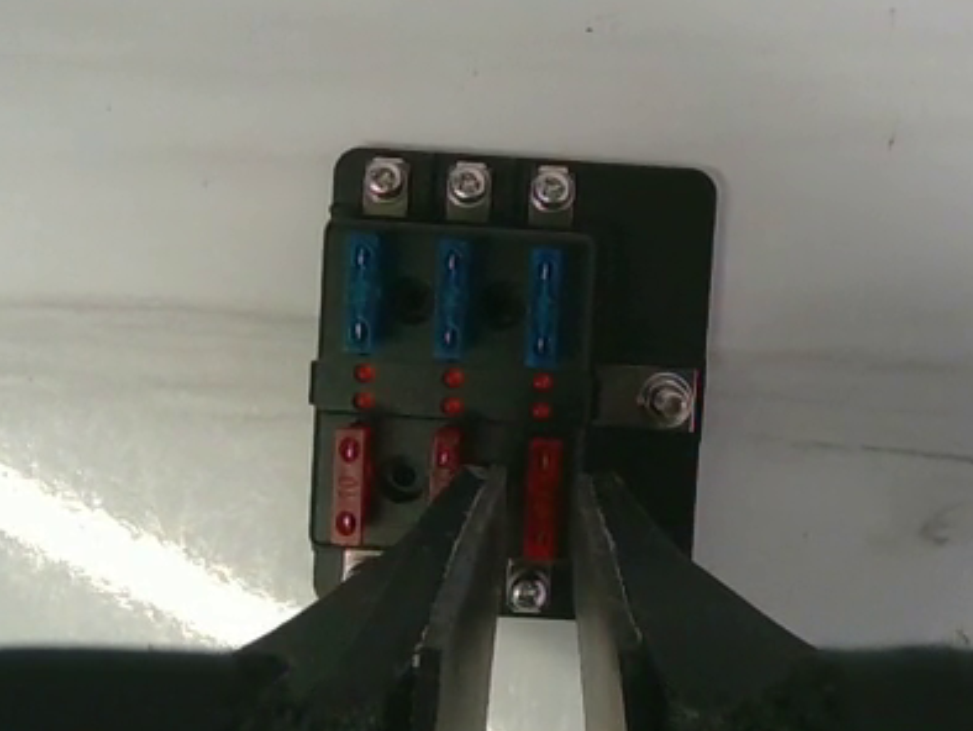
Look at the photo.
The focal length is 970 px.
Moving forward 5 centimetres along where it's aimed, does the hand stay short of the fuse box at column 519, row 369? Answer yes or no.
No
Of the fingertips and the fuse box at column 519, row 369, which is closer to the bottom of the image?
The fingertips
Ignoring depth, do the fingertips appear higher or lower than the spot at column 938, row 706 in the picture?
Higher
